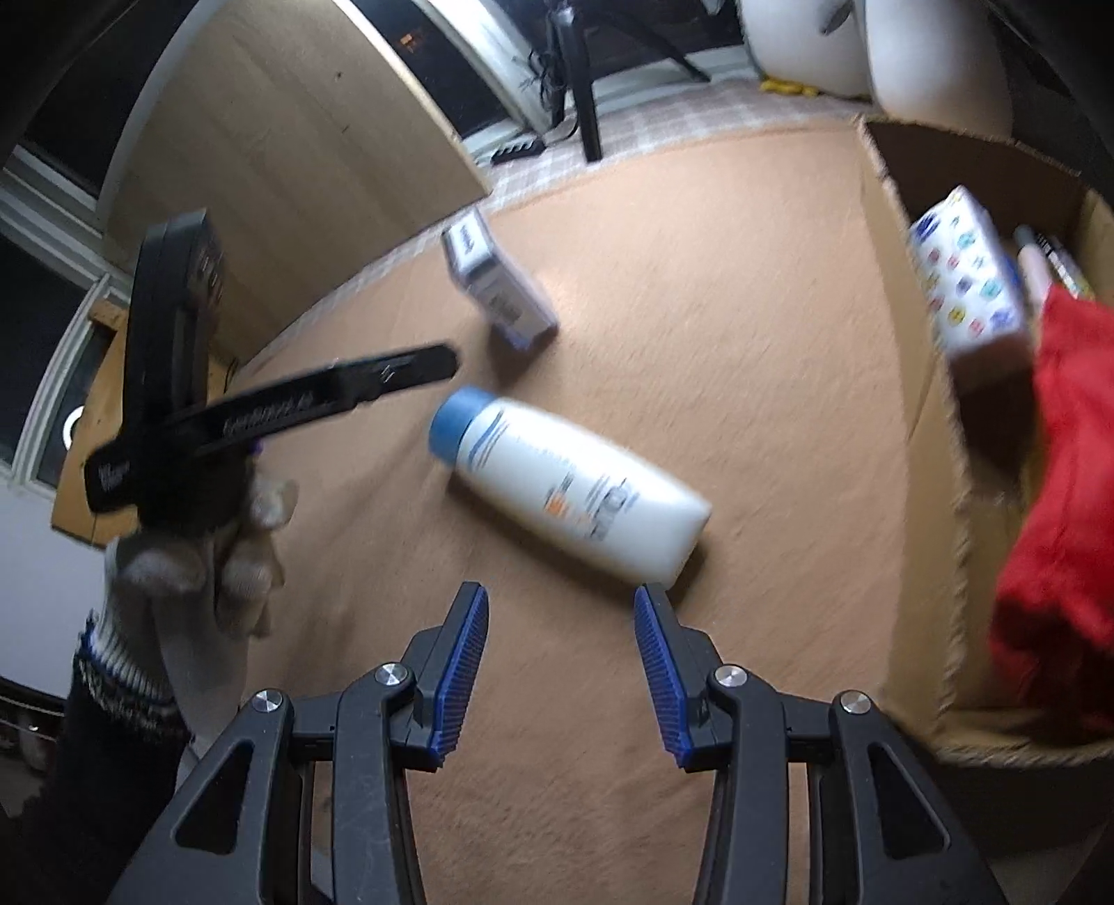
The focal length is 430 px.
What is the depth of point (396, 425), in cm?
29.0
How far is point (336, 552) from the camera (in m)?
0.280
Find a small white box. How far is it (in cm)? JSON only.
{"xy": [516, 306], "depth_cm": 21.5}
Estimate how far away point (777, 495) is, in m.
0.158
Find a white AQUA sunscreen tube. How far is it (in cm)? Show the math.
Location: (582, 491)
Edge pixels: (536, 533), (590, 432)
Apparent size = sqrt((590 - 536)^2 + (533 - 432)^2) = 115 px
Physical size: about 4.5 cm
Distance from the camera = focal length * physical size / apparent size = 430 * 4.5 / 115 = 16.8 cm
